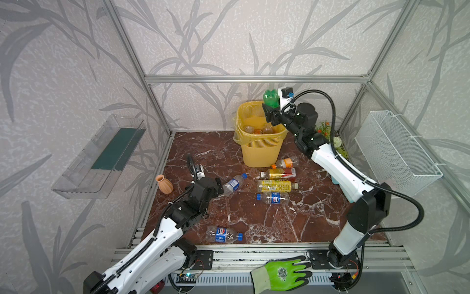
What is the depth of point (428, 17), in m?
0.673
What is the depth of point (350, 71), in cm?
95.6
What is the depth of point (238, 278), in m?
0.715
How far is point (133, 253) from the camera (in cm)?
44.0
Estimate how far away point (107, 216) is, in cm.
73.6
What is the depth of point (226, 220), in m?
0.858
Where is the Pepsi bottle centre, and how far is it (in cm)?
(271, 198), 86.7 cm
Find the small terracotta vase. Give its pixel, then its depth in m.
(165, 186), 0.887 m
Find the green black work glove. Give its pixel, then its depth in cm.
(287, 275), 70.4 cm
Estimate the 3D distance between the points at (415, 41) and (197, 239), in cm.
123.3
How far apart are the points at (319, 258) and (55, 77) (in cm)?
111.6
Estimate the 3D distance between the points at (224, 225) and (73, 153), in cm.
63.5
